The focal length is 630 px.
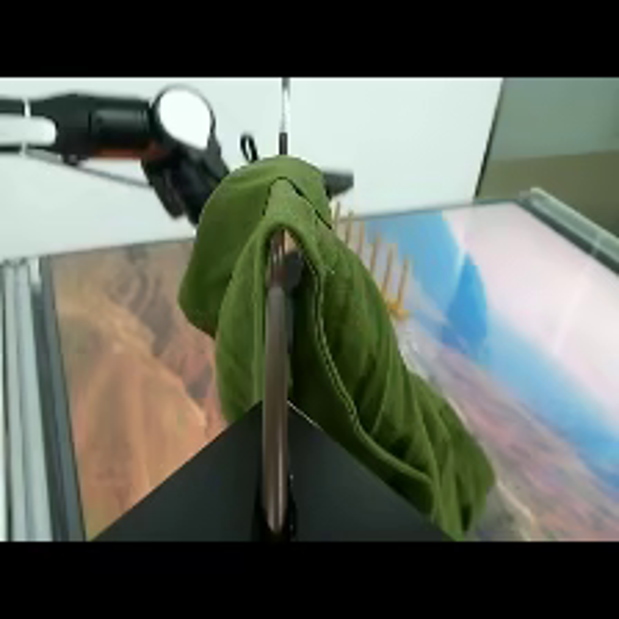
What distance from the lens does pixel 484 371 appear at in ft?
2.808

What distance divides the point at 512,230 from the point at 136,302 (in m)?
0.714

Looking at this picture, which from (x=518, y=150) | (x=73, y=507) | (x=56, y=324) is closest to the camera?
(x=73, y=507)

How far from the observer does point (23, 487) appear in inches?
25.94

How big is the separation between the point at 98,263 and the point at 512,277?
2.247 feet

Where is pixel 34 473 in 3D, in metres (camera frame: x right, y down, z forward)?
(-0.249, 0.140, 0.676)

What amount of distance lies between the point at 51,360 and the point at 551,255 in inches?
33.61

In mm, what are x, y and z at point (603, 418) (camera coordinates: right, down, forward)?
(416, 95, 790)

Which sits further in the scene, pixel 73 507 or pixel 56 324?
pixel 56 324

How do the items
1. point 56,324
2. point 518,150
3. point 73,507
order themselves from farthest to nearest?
point 518,150 → point 56,324 → point 73,507

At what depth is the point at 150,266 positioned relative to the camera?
1034 mm

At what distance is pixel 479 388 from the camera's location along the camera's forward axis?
82.9 cm

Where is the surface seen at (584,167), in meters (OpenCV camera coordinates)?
(1.005, -0.558, 2.029)

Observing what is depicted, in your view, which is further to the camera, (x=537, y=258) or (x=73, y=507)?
(x=537, y=258)

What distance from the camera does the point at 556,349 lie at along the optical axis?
902 mm

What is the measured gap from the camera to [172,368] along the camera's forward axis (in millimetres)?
827

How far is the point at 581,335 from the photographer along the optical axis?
3.056 feet

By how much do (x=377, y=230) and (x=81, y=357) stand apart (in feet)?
1.970

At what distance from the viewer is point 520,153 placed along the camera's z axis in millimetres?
1920

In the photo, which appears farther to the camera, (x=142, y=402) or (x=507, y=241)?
(x=507, y=241)

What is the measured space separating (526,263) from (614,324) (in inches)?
7.57

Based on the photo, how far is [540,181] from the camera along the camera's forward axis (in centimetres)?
200.8

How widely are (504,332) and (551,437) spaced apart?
0.694 ft
